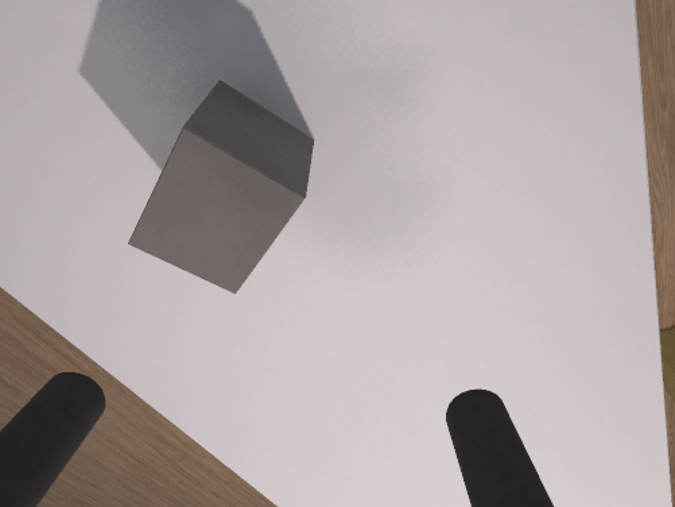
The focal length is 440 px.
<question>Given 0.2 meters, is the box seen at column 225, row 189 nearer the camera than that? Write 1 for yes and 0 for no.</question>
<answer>0</answer>
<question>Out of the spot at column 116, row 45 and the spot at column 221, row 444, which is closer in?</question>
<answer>It's the spot at column 116, row 45.</answer>
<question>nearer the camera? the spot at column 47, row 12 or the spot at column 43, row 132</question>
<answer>I'd say the spot at column 47, row 12.</answer>
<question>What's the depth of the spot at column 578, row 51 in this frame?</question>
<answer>Looks like 0.302 meters.</answer>
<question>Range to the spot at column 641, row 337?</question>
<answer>Somewhere near 0.473 meters.</answer>
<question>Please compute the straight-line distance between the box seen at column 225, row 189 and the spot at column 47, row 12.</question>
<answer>That's roughly 0.175 meters.</answer>
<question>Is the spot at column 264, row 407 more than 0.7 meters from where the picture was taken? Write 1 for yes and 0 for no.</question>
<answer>0</answer>
